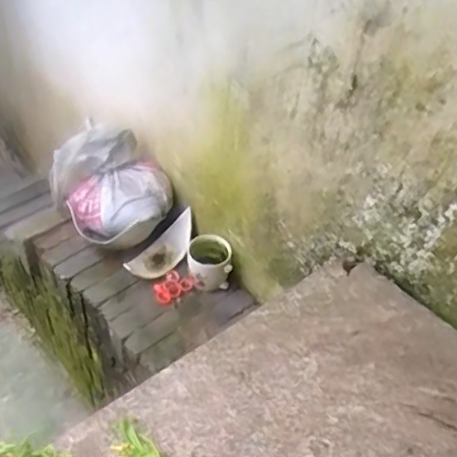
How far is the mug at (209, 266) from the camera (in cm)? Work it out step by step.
Opposite edges: (209, 234), (209, 291)
Actual size: about 10.6 cm
Apparent size = 291 - 234 = 57 px
Focal length: about 580 px
Distance from the camera = focal length * actual size / apparent size = 580 * 10.6 / 57 = 107.9 cm
